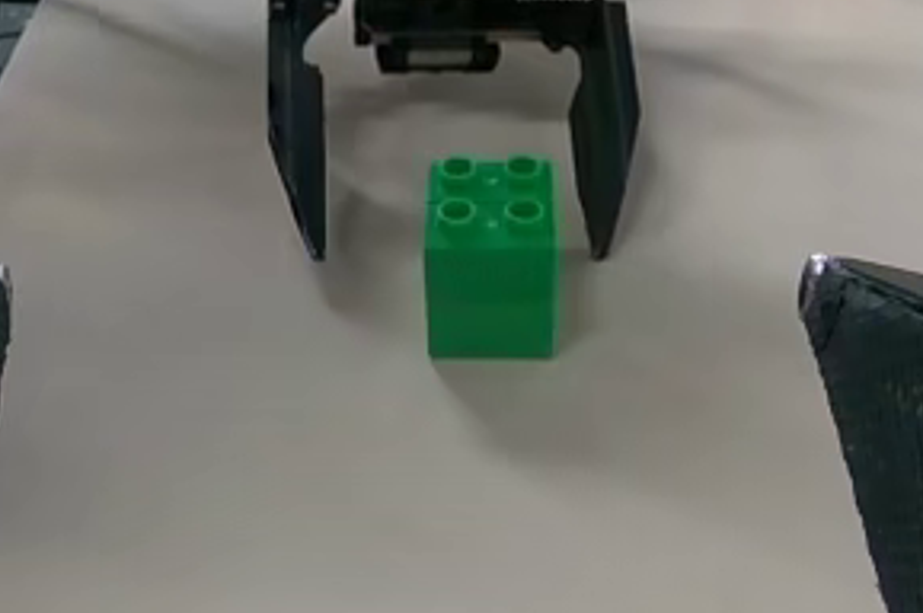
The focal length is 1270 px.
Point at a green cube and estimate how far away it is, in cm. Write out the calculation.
Pixel: (490, 212)
Opposite edges: (491, 161), (491, 355)
Apparent span = 355 - 161 = 194 px
Actual span ≈ 4.6 cm
Distance from the camera = focal length × actual span / apparent span = 1270 × 4.6 / 194 = 30.1 cm
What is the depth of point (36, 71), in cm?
42.4
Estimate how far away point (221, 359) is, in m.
0.310
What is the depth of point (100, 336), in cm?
32.0
